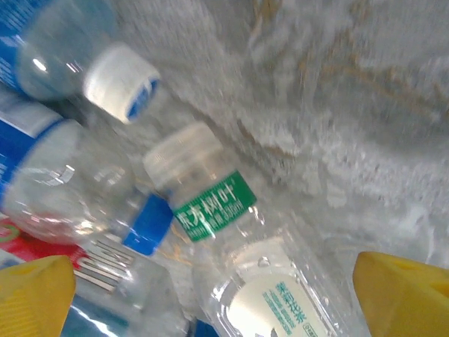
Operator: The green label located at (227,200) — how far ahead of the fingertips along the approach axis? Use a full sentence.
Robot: The green label located at (227,200) lies ahead of the gripper tips, along the gripper axis, by 4.4 cm.
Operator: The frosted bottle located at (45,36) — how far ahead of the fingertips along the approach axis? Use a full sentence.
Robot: The frosted bottle located at (45,36) lies ahead of the gripper tips, along the gripper axis, by 5.2 cm.
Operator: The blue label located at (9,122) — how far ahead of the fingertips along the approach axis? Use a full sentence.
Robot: The blue label located at (9,122) lies ahead of the gripper tips, along the gripper axis, by 5.1 cm.
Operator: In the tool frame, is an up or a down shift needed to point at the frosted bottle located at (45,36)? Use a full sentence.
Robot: In the end effector's frame, pointing straight at the frosted bottle located at (45,36) requires the gripper to move up.
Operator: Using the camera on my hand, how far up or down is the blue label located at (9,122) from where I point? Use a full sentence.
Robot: In the tool frame, the up-or-down offset from the tool line to the blue label located at (9,122) is 3.2 cm up.
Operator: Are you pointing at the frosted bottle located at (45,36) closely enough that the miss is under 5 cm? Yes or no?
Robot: no
